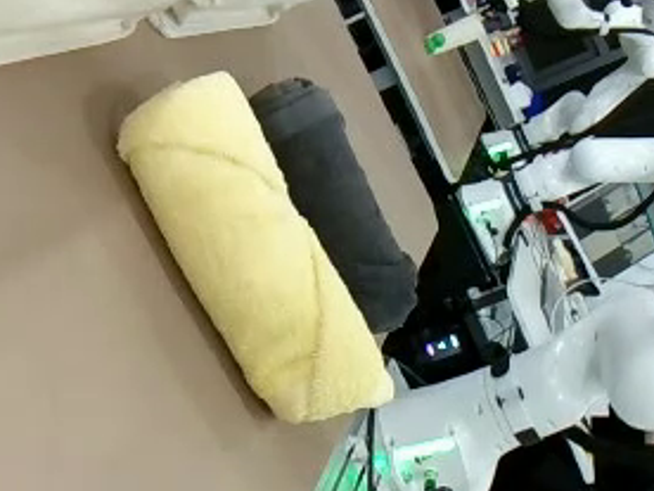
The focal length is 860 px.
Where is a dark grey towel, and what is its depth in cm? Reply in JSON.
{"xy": [337, 198], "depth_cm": 62.6}
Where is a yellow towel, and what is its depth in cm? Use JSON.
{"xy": [252, 243], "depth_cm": 47.2}
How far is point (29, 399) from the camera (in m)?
0.340
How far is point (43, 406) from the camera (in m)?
0.346
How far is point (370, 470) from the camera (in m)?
0.992
